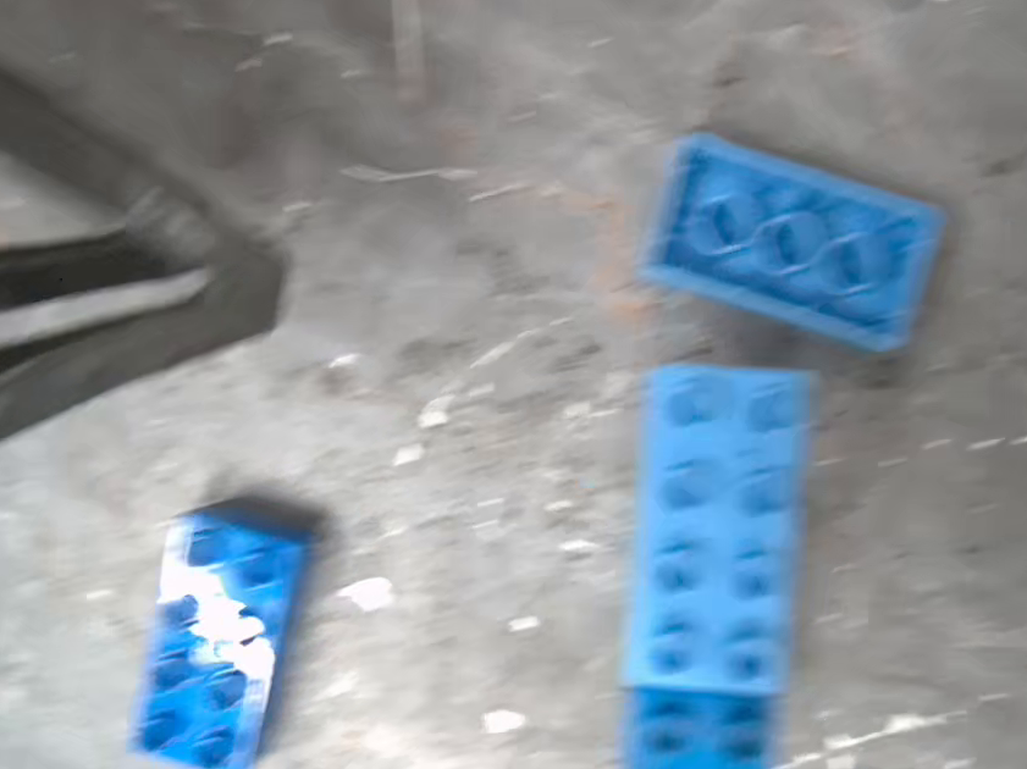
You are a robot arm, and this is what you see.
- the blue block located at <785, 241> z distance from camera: 203 mm.
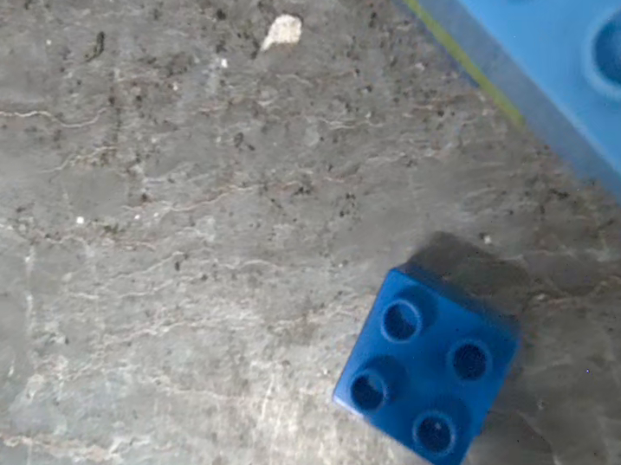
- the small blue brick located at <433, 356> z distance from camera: 127 mm.
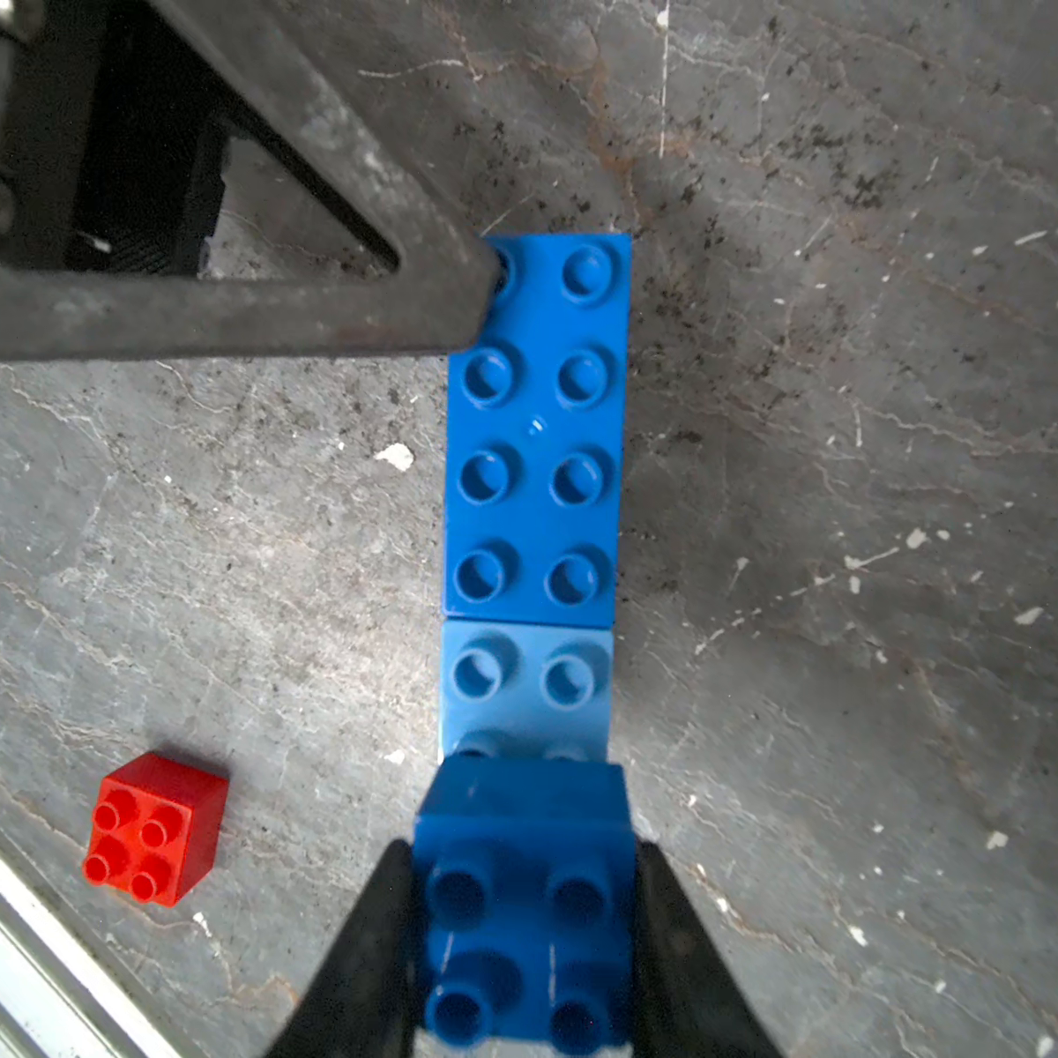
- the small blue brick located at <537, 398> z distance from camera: 105 mm.
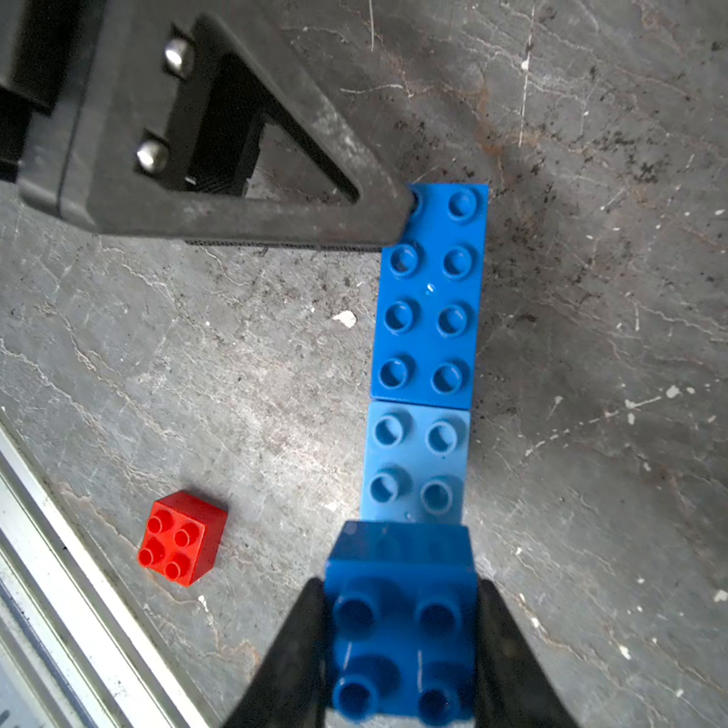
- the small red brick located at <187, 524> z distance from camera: 204 mm.
